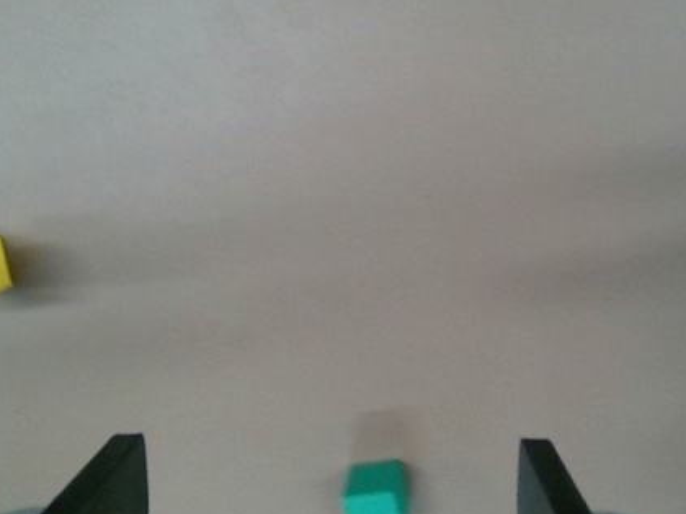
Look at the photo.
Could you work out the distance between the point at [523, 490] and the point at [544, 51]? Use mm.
413 mm
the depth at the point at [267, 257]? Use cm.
56.6 cm
